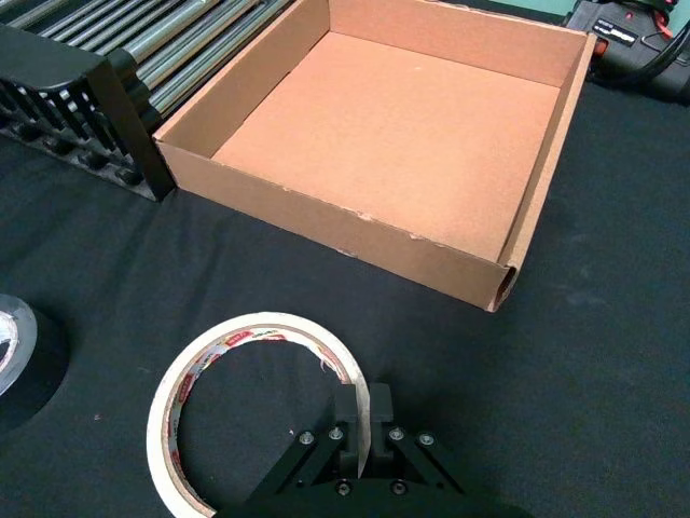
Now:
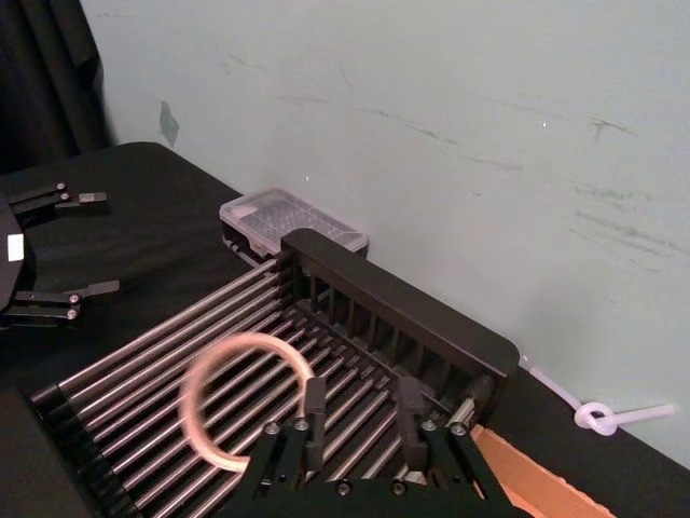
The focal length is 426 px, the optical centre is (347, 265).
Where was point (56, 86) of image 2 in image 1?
out of view
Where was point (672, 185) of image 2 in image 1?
out of view
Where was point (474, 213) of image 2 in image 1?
out of view
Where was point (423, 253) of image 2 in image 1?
out of view
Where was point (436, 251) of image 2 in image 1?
out of view
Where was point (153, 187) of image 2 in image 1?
out of view
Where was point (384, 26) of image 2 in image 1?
out of view
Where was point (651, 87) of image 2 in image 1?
out of view
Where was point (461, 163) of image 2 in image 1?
out of view
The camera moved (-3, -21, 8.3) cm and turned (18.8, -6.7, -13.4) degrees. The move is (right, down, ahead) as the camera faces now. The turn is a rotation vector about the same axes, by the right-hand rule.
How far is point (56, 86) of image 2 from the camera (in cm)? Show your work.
Match in image 1: out of view, so can't triangulate
Depth: about 79.2 cm
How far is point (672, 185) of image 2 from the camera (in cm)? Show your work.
Match in image 1: out of view, so can't triangulate
Depth: about 24.4 cm
